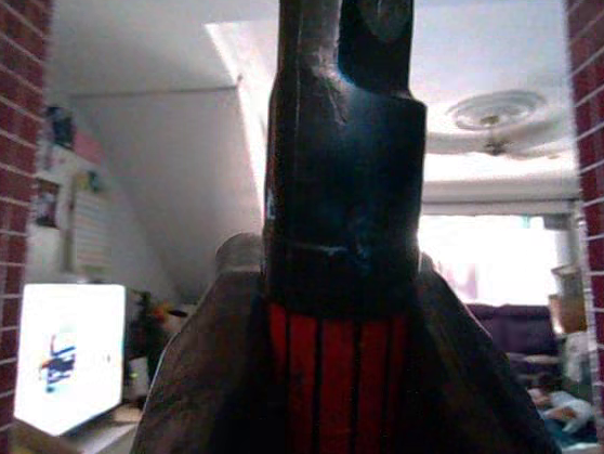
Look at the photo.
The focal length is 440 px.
Input: Need to know if the point at (360, 429) is further from the camera than the point at (2, 217). Write 1 for yes and 0 for no.
Output: 0
Input: Depth reading at the point at (49, 20) (cm)? Roughly is fine. Leave out the unit.
Output: 71
Input: What's the spatial distance between the point at (276, 436) and the point at (2, 217) (cm)? Roughly is fine. Leave out the unit.
Output: 71
Input: Distance, the point at (297, 256) to the point at (283, 414) (cm)? Roughly is fine. Leave out the unit.
Output: 2
